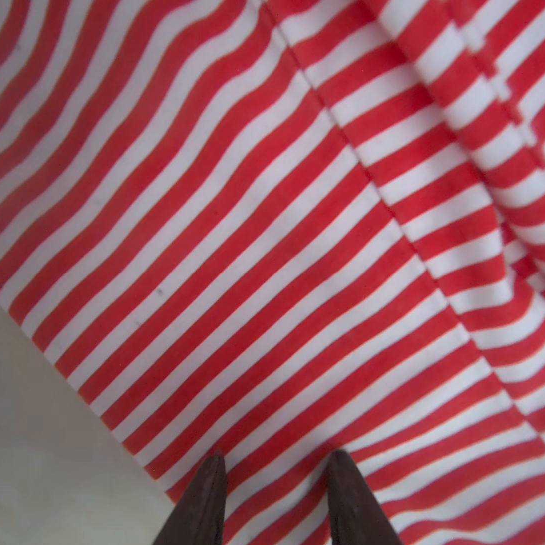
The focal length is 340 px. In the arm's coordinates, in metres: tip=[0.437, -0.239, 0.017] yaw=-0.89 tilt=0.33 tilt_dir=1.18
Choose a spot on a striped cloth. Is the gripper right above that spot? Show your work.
Striped cloth: pixel (375, 227)
Going straight down, the gripper lands at: (267, 481)
Gap right in the picture ≈ 0.026 m
Gap up in the picture ≈ 0.066 m
Picture right, in the arm's axes = (cos(yaw), sin(yaw)) = (cos(-0.89), sin(-0.89)) = (0.629, -0.777)
Picture up, in the arm's axes = (-sin(yaw), cos(yaw)) = (0.777, 0.629)
Move = gap right * picture right + gap up * picture up = 0.026 * (0.629, -0.777) + 0.066 * (0.777, 0.629) = (0.068, 0.021) m
Target = tip + move = (0.437, -0.239) + (0.068, 0.021) = (0.505, -0.218) m
Distance to move = sqrt(0.068^2 + 0.021^2) = 0.071 m
Lined up (within 0.02 m)? 0.071 >= 0.02, so no
